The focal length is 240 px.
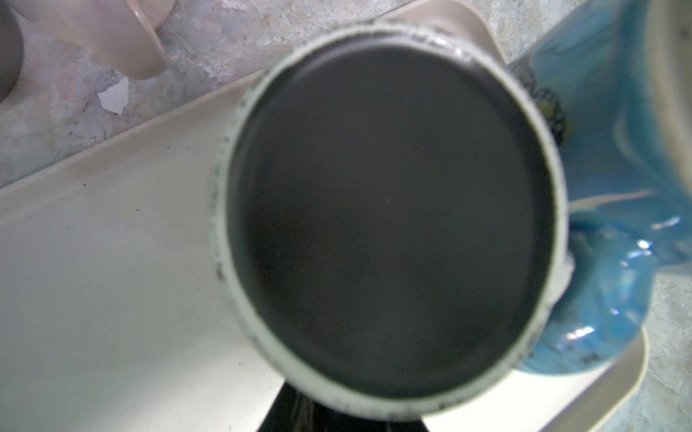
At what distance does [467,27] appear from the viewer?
0.170m

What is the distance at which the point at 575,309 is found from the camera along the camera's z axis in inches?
2.81

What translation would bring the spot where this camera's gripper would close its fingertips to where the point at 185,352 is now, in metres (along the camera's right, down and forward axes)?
(-0.084, 0.016, 0.034)

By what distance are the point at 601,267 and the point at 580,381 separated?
16.0 centimetres

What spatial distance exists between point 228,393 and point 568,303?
15.6cm

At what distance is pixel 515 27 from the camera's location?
179 mm

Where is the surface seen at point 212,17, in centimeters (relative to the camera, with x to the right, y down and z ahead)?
(-7.8, -11.5, 14.7)

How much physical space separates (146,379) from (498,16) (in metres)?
0.311

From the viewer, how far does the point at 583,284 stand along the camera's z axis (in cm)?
7.1

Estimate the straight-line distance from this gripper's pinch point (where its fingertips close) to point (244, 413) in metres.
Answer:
0.080

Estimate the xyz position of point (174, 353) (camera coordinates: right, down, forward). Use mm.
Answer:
(-89, 66, 129)

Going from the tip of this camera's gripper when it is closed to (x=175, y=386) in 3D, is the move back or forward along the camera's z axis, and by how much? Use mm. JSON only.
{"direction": "forward", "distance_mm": 33}

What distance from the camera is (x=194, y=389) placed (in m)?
0.129

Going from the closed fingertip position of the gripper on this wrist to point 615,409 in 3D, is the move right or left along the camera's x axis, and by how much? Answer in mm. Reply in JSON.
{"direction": "right", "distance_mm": 177}

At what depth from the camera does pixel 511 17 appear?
17.9 centimetres

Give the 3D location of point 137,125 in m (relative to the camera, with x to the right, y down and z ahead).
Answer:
(-0.114, -0.050, 0.136)

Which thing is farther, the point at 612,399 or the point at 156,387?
the point at 612,399

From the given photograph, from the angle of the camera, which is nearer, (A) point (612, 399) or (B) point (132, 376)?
(B) point (132, 376)

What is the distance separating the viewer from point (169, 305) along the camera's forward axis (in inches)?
5.12

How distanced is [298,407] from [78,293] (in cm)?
13.9

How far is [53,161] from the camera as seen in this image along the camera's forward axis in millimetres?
128

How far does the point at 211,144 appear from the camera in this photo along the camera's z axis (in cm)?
13.9

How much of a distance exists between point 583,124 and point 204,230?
0.529 ft

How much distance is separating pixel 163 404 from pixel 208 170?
0.119m

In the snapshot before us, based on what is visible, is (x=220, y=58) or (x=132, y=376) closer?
(x=132, y=376)
